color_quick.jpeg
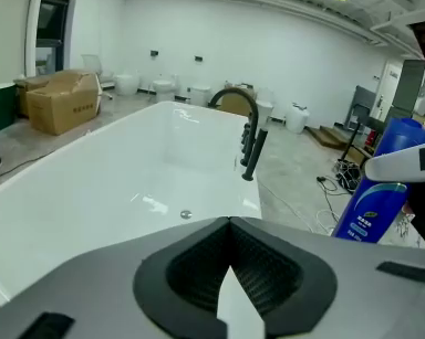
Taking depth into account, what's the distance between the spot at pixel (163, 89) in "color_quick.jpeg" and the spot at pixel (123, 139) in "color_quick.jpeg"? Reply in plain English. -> In the real scene, the spot at pixel (163, 89) in "color_quick.jpeg" and the spot at pixel (123, 139) in "color_quick.jpeg" are separated by 2.71 metres, point to point.
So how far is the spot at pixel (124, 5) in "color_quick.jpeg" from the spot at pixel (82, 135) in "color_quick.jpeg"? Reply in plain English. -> Measured in 3D, the distance from the spot at pixel (124, 5) in "color_quick.jpeg" to the spot at pixel (82, 135) in "color_quick.jpeg" is 3.78 metres.
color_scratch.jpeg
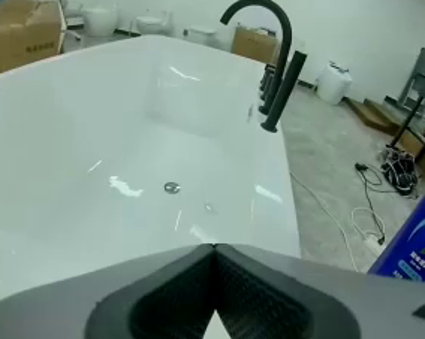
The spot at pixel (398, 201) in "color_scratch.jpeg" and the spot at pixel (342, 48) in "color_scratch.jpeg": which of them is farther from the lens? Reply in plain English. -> From the camera's viewpoint, the farther of the spot at pixel (398, 201) in "color_scratch.jpeg" and the spot at pixel (342, 48) in "color_scratch.jpeg" is the spot at pixel (342, 48) in "color_scratch.jpeg".
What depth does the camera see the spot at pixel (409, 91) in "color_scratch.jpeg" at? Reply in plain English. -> By my estimate, the spot at pixel (409, 91) in "color_scratch.jpeg" is 2.85 metres from the camera.
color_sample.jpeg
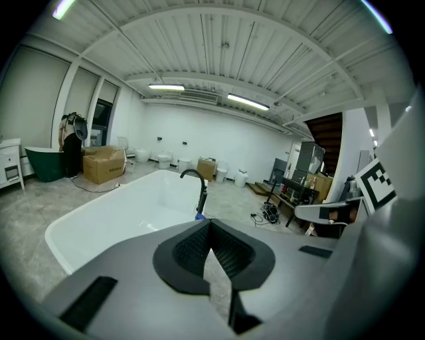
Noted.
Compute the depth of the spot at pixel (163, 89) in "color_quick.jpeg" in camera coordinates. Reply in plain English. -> In camera coordinates, the spot at pixel (163, 89) in "color_quick.jpeg" has a depth of 3.08 metres.
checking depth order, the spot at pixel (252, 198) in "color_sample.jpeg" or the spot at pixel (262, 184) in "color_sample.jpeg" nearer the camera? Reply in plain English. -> Looking at the spot at pixel (252, 198) in "color_sample.jpeg" and the spot at pixel (262, 184) in "color_sample.jpeg", what sits nearer the lens is the spot at pixel (252, 198) in "color_sample.jpeg".
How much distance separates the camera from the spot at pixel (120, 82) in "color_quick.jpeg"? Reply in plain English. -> Along the camera's viewing axis, the spot at pixel (120, 82) in "color_quick.jpeg" is 3.11 metres out.
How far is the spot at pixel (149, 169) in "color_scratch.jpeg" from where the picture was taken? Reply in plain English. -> The camera sees the spot at pixel (149, 169) in "color_scratch.jpeg" at a depth of 0.96 metres.
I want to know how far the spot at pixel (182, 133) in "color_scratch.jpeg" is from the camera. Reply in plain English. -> The depth at the spot at pixel (182, 133) in "color_scratch.jpeg" is 1.24 metres.
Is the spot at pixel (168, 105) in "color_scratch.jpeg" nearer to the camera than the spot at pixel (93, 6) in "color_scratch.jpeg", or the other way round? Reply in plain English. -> Between the spot at pixel (93, 6) in "color_scratch.jpeg" and the spot at pixel (168, 105) in "color_scratch.jpeg", the lens is nearest to the spot at pixel (168, 105) in "color_scratch.jpeg".
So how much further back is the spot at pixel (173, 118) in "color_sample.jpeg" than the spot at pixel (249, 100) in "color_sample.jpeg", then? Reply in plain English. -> The extra depth of the spot at pixel (173, 118) in "color_sample.jpeg" over the spot at pixel (249, 100) in "color_sample.jpeg" is 1.50 metres.
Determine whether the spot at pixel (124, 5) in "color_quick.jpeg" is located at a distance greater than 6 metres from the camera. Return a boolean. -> false
